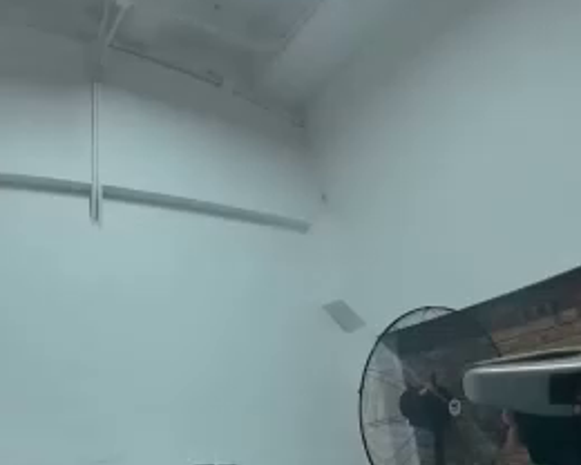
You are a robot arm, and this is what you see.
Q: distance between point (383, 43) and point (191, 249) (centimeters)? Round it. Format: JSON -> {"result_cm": 186}
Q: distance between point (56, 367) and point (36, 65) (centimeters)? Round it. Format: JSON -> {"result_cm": 153}
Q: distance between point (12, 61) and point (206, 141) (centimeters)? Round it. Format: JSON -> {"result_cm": 113}
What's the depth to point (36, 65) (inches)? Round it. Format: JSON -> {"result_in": 55}
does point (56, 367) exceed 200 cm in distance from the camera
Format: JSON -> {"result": false}
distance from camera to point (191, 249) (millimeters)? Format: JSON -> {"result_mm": 1532}
